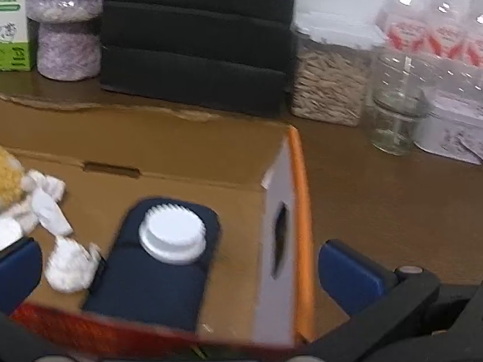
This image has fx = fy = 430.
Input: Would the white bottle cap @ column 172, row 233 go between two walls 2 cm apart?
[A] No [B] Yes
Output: A
